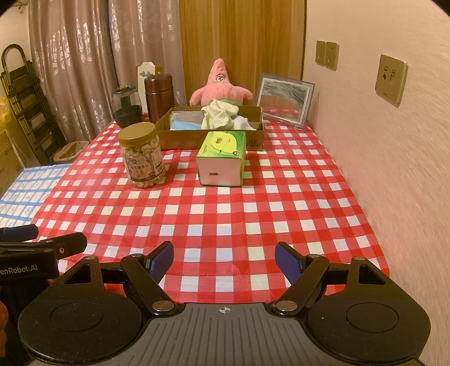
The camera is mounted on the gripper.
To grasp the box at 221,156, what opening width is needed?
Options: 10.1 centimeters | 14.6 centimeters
10.1 centimeters

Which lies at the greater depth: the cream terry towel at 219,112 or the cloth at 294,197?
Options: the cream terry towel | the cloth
the cream terry towel

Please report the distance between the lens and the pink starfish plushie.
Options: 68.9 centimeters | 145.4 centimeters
68.9 centimeters

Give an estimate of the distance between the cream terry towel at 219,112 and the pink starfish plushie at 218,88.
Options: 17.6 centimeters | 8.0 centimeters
17.6 centimeters

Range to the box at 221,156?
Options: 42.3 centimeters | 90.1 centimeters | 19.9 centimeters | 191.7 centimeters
42.3 centimeters

